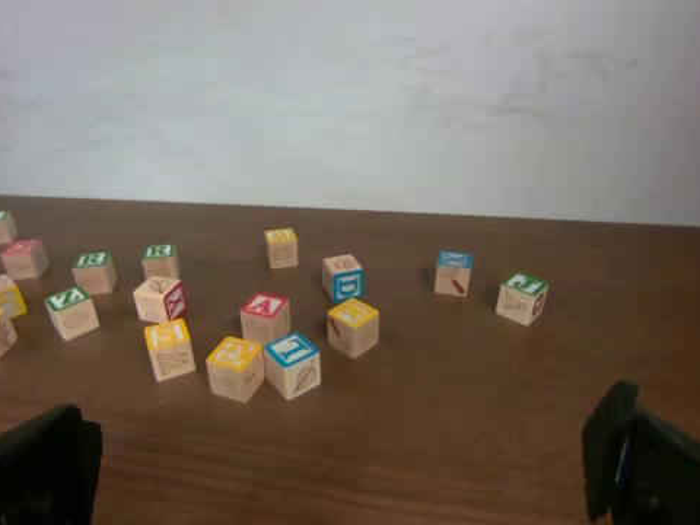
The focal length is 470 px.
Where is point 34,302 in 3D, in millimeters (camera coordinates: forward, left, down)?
(439, 308, 39)

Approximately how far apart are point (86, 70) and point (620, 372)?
2.204 ft

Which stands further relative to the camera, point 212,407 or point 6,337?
point 6,337

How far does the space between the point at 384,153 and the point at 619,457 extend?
1.792 ft

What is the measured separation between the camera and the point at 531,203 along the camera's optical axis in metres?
0.619

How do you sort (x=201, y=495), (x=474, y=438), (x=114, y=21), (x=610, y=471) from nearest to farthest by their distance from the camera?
(x=610, y=471) → (x=201, y=495) → (x=474, y=438) → (x=114, y=21)

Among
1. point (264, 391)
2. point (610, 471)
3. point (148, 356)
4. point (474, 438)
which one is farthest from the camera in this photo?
point (148, 356)

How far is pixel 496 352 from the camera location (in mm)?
392

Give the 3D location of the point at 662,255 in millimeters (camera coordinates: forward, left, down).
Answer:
(545, -346, -7)

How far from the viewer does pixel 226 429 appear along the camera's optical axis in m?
0.312

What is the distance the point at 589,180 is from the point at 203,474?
1.796ft

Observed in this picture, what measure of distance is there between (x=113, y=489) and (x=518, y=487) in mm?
238

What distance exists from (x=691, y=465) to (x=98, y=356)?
398 mm

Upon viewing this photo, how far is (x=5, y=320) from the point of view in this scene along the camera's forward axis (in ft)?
1.229

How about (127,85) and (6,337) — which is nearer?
(6,337)

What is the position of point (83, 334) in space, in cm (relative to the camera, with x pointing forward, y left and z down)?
(39.8, 23.3, 6.3)

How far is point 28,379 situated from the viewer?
1.138 ft

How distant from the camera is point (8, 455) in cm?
6.6

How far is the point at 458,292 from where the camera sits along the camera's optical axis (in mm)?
462

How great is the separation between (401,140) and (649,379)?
36.7cm

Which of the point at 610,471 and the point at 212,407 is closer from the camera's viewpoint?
the point at 610,471

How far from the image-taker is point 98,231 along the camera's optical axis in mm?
578

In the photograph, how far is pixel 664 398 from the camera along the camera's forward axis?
349 mm
